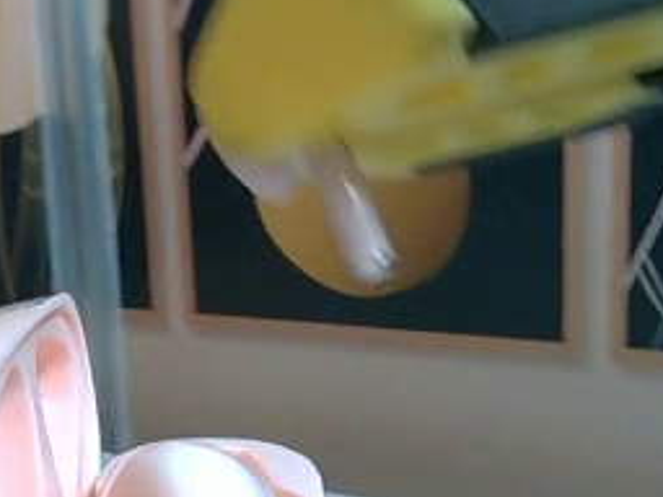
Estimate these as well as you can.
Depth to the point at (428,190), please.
78.8 cm

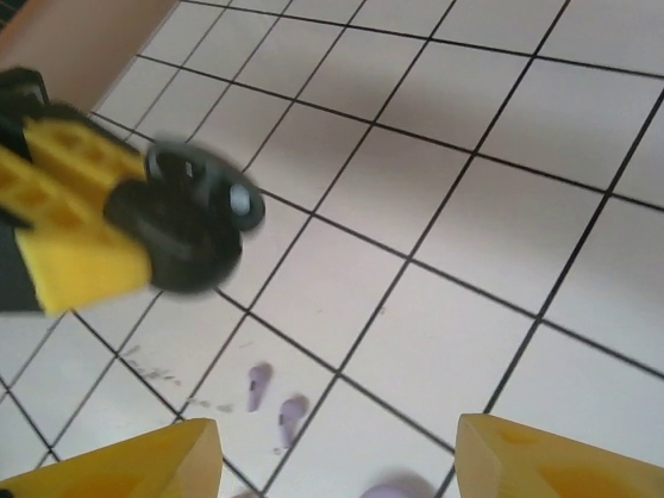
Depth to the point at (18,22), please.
59.0 cm

